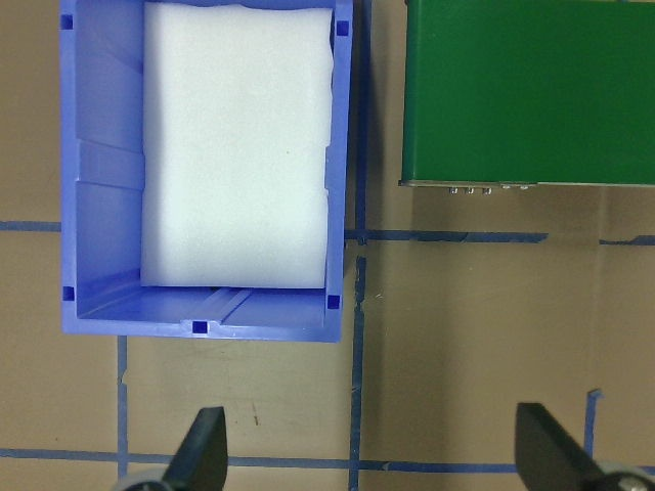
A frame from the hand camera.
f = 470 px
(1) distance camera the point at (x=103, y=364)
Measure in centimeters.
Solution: 48.6cm.
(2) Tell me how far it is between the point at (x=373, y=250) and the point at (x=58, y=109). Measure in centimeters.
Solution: 34.0cm.
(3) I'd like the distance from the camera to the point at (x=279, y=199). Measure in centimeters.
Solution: 43.5cm.
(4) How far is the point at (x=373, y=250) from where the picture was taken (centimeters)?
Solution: 47.1cm.
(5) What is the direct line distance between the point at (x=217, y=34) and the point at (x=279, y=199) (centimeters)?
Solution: 15.9cm.
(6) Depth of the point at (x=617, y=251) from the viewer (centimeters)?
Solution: 46.6cm.
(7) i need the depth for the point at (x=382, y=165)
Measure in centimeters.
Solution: 46.4cm.
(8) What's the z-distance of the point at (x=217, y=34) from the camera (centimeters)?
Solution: 42.6cm.
